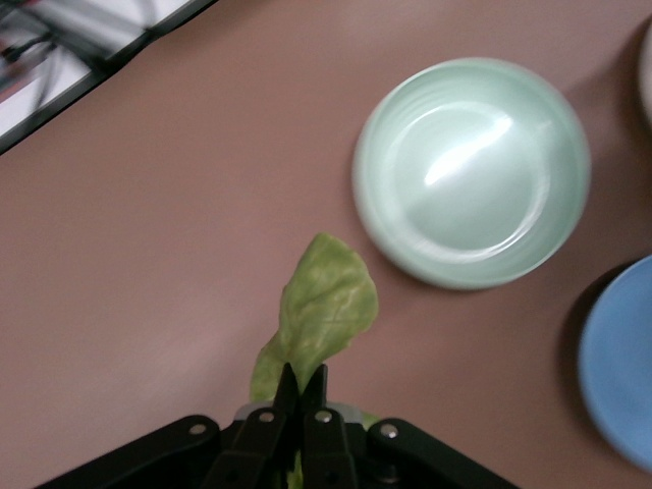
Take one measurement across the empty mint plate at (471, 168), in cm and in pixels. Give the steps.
Real span: about 19.5 cm
Edge pixels: (413, 75), (530, 271)
Span in the image = sqrt((530 - 413)^2 + (271 - 75)^2) = 228 px
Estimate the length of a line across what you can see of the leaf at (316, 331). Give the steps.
Real span: about 3.0 cm
Edge pixels: (279, 312), (346, 347)
Span in the image = sqrt((346 - 279)^2 + (347 - 312)^2) = 76 px
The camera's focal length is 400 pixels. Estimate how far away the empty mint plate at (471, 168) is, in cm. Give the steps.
Depth = focal length * real span / span in the image = 400 * 19.5 / 228 = 34.2 cm
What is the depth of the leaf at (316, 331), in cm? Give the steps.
Depth = focal length * real span / span in the image = 400 * 3.0 / 76 = 15.8 cm
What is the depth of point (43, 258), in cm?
37.0
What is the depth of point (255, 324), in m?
0.363
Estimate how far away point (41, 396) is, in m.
0.364
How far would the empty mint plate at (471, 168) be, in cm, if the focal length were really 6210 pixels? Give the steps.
Depth = focal length * real span / span in the image = 6210 * 19.5 / 228 = 531.1 cm
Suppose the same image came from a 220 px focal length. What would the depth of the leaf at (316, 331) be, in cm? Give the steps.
Depth = focal length * real span / span in the image = 220 * 3.0 / 76 = 8.7 cm
